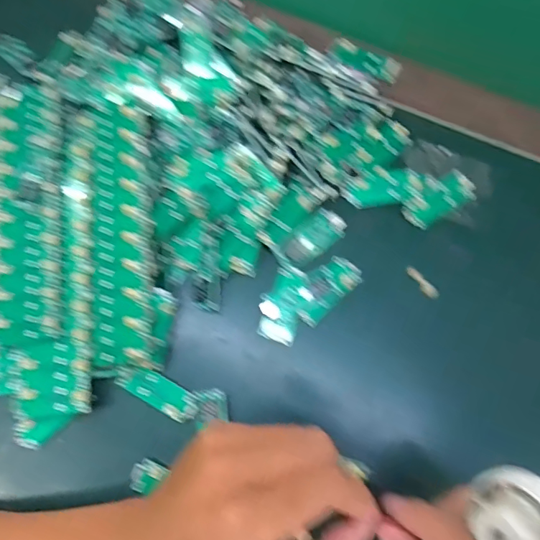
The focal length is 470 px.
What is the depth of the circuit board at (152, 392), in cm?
30.5
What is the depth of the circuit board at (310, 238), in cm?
32.6
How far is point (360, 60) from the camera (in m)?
0.367
